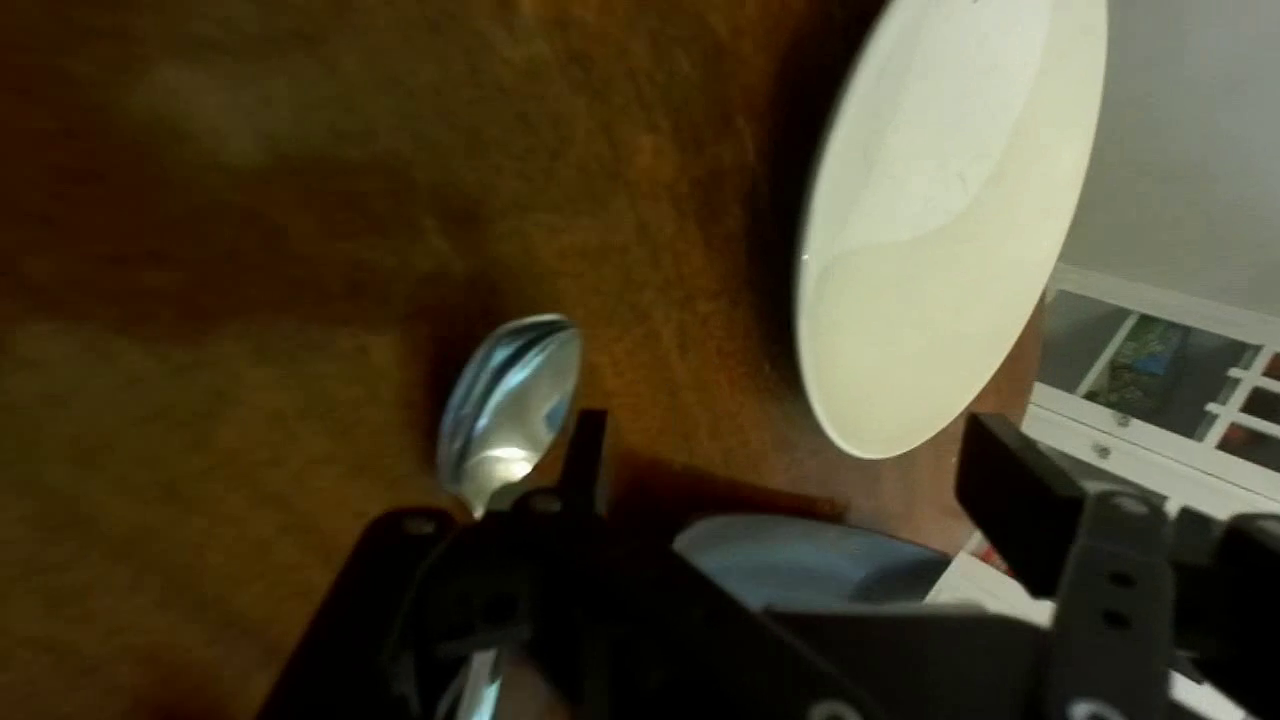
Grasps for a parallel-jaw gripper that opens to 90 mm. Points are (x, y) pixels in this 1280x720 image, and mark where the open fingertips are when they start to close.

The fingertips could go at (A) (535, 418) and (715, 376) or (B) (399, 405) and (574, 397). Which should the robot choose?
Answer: B

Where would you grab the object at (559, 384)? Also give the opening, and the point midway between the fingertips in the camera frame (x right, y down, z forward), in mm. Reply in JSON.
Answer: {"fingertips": [[460, 541], [558, 254]], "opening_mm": 86, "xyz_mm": [-38, 11, 202]}

